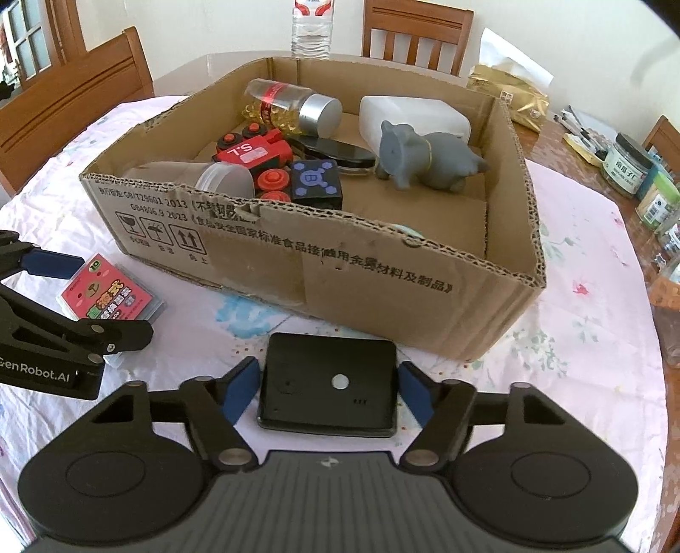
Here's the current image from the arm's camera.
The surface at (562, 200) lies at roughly 0.26 m from the camera.
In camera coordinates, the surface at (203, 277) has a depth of 0.18 m.
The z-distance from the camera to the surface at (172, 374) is 0.16 m.
